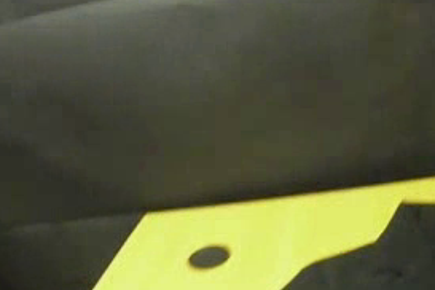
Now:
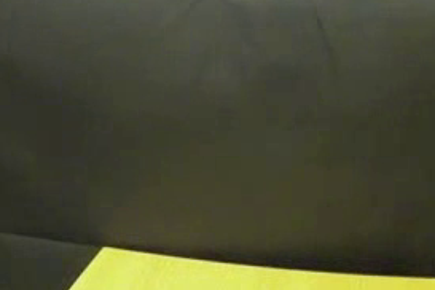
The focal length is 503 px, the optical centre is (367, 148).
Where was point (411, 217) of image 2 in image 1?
[372, 136]
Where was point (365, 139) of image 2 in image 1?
[319, 84]
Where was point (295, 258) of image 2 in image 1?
[295, 187]
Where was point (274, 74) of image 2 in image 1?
[241, 51]
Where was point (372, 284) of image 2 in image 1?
[354, 192]
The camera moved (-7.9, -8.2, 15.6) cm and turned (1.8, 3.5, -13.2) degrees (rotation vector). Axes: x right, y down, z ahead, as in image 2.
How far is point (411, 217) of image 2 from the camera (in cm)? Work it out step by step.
In image 1: (372, 136)
Lens distortion: too large to triangulate
Depth ≈ 52.2 cm
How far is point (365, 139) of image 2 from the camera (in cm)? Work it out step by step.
In image 1: (319, 84)
Lens distortion: too large to triangulate
Depth ≈ 49.1 cm
